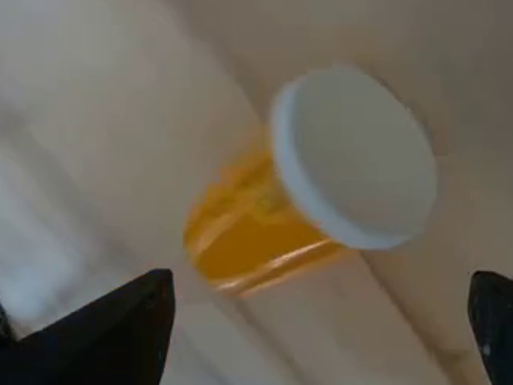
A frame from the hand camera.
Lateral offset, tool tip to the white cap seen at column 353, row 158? 5 millimeters to the right, roughly.
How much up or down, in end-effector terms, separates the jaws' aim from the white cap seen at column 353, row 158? Just 28 millimeters up.
